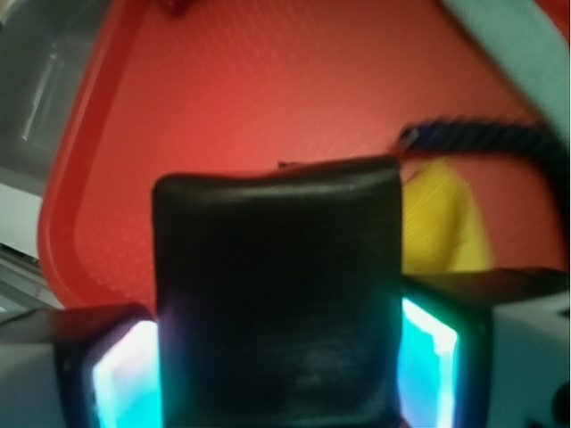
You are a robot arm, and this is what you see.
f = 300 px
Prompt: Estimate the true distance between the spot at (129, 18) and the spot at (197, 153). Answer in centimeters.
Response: about 11.5 centimeters

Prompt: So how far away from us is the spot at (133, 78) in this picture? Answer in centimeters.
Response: about 20.6 centimeters

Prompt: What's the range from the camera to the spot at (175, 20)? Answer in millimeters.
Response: about 205 millimeters

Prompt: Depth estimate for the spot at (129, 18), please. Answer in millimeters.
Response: about 200 millimeters

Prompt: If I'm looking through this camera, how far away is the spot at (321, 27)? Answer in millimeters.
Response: about 192 millimeters

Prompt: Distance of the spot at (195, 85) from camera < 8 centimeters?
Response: no

